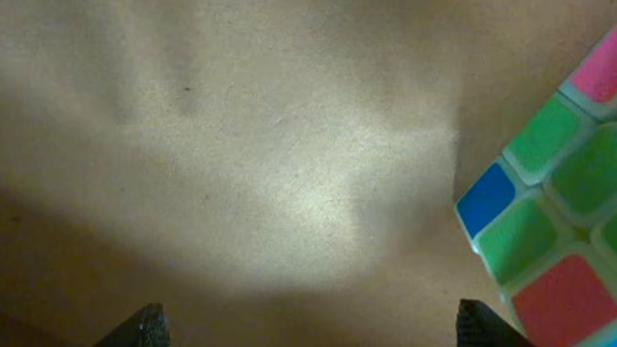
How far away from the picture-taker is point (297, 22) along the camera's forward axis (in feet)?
0.336

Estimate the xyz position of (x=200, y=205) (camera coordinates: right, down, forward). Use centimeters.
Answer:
(-2.9, 0.8, 12.6)

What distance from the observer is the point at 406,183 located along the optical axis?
12.3 cm

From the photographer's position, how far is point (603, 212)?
8.3cm

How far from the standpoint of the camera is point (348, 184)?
0.403 ft

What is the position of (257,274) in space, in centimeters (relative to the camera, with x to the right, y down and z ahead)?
(-1.5, 2.9, 13.8)

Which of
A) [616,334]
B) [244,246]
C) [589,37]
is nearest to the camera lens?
[616,334]

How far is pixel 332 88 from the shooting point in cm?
11.0

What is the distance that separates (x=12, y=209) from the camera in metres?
0.127

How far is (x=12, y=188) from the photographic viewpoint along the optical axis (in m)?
0.123

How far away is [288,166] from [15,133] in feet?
0.223

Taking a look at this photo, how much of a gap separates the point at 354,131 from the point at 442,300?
0.204ft

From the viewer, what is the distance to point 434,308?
0.474 ft

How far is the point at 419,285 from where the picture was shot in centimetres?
14.0

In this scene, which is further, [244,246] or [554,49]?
[244,246]

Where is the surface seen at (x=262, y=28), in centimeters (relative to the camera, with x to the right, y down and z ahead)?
(-1.0, -3.2, 10.3)

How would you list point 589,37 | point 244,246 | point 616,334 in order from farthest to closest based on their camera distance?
point 244,246 → point 589,37 → point 616,334

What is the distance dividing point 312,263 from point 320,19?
0.068 meters

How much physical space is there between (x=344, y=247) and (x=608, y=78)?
2.93 inches

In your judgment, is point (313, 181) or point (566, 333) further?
point (313, 181)

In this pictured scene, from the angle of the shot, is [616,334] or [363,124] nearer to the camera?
[616,334]

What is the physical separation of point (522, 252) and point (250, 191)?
65 millimetres

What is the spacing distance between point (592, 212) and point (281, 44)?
0.228ft
